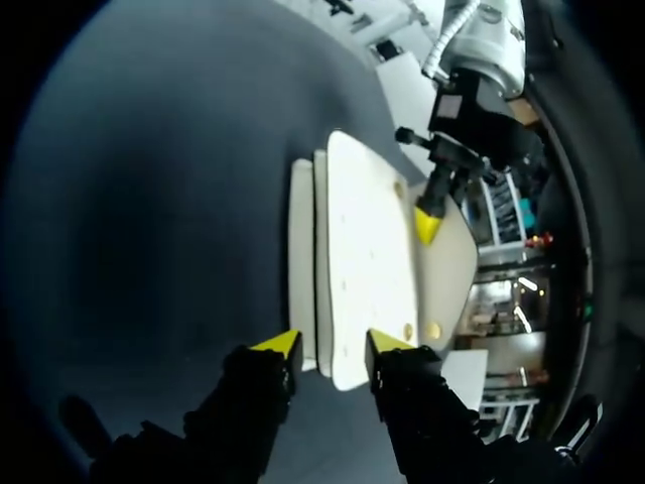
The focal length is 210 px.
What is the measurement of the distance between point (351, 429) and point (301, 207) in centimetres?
26.3

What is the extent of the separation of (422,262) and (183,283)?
22.5cm

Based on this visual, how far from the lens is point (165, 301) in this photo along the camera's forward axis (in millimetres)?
97

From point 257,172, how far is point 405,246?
0.531 ft

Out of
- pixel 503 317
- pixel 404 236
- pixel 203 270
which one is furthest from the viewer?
pixel 503 317

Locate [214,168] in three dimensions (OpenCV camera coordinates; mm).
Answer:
(-88, -60, 133)

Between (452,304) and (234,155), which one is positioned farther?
(452,304)

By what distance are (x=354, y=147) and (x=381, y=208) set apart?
0.06 meters

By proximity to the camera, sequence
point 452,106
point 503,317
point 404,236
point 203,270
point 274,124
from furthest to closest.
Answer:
point 503,317 > point 404,236 > point 274,124 > point 452,106 > point 203,270

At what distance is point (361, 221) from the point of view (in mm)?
171

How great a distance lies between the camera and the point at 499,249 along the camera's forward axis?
1.80 meters

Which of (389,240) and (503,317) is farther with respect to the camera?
(503,317)

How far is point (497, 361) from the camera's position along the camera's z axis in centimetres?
271.2

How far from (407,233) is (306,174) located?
0.412 feet

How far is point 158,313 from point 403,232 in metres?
0.23

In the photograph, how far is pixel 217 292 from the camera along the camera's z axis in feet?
0.41

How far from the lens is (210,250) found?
0.13m

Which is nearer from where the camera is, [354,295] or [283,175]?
[354,295]

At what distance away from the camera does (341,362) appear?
13.6 centimetres

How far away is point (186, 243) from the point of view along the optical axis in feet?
0.37

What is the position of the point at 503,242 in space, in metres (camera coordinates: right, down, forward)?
(1.896, -0.087, 1.831)

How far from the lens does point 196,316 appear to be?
0.365 ft

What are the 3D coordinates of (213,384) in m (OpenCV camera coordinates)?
(-0.081, 0.091, 0.107)
